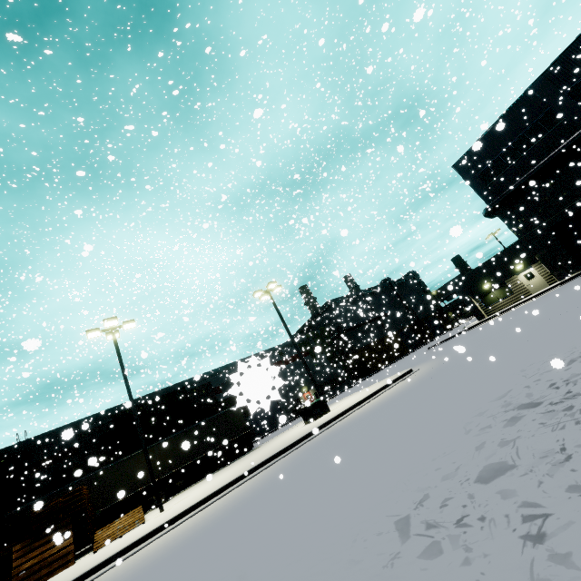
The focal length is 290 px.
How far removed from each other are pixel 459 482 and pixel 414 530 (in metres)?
0.83

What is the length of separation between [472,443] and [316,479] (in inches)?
145

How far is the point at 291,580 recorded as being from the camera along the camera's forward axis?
313 centimetres

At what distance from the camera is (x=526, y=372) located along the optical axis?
5.95 meters

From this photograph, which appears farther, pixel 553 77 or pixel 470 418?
pixel 553 77

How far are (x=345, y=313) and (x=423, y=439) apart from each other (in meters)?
53.8

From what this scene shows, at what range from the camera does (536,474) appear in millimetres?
2721

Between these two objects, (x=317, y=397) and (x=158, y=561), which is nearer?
(x=158, y=561)

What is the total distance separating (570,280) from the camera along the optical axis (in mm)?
23438

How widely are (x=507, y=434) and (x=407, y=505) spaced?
1.65 metres

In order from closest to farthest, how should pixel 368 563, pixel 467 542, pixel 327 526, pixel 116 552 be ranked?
pixel 467 542 → pixel 368 563 → pixel 327 526 → pixel 116 552

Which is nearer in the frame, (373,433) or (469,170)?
(373,433)

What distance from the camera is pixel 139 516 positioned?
525 inches

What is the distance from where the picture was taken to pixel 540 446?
3.14 m

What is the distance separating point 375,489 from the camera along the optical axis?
4262 millimetres

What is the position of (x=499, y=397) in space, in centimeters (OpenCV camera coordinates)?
(388, 198, 539)

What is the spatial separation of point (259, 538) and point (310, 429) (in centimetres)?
948

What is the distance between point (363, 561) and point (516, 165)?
112 ft

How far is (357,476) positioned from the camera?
5262mm

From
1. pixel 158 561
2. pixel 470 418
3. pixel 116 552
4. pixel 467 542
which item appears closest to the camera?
pixel 467 542

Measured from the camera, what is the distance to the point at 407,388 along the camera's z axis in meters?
12.8

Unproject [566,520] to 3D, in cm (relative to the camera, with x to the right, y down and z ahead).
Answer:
(197, 164, 207)

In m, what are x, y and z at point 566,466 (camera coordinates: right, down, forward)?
(2.49, 1.59, 2.62)
